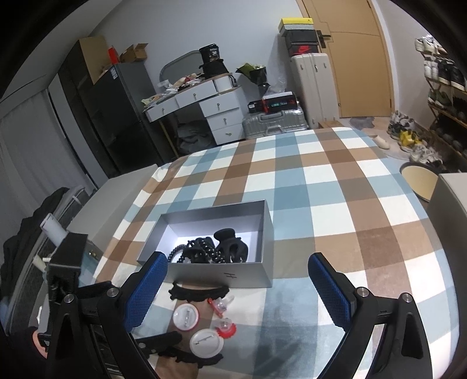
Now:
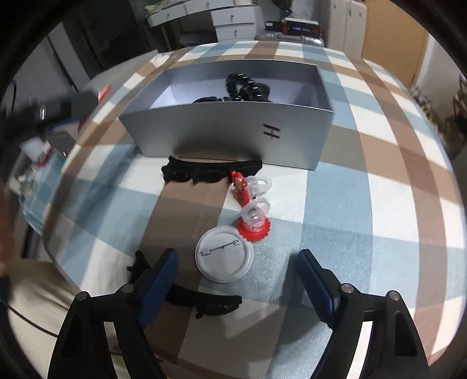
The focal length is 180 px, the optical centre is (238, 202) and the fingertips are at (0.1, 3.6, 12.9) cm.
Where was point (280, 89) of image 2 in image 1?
[245, 222]
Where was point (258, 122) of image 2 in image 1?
[220, 272]
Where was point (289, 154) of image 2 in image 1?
[247, 283]
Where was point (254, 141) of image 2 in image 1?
[222, 279]
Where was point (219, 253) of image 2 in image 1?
[203, 342]
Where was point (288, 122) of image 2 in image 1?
[238, 271]
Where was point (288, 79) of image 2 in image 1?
[249, 214]
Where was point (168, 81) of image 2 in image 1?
[167, 222]
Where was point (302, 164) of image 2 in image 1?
[261, 285]
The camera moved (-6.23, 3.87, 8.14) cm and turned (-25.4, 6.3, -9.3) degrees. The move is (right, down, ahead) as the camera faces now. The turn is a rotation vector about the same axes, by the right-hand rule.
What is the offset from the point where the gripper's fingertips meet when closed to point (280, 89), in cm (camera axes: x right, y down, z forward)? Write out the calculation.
Match in image 1: (245, 222)
Lens distortion: too large to triangulate
Estimated depth ≈ 17.2 cm
Right of the camera ≈ 4.7 cm
Down from the camera ≈ -12.9 cm
From the fingertips = (right, down, depth) − fingertips = (4.7, -12.9, 17.2) − (0.1, 3.6, 12.9) = (4.6, -16.5, 4.3) cm
Between the fingers? no
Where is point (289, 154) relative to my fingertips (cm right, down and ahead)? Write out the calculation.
Match in image 1: (247, 283)
Lens distortion: small
Without the rotation = (247, 283) rotated by (25.4, -6.3, 9.3) degrees = (221, 197)
Disparity in x = 221 − 289 = -68 px
Pixels from centre = 221 − 238 = -17 px
Depth = (focal length × move right − pixels from centre × move ahead) / disparity = (180 × (-6.23) − (-17) × 8.14) / (-68) = (-1121.4 − (-138.38)) / (-68) = -983.02 / (-68) = 14.5 cm
Right of the camera ≈ 4.3 cm
Down from the camera ≈ -4.1 cm
From the fingertips = (right, down, depth) − fingertips = (4.3, -4.1, 14.5) − (0.1, 3.6, 12.9) = (4.2, -7.7, 1.6) cm
Between the fingers? no
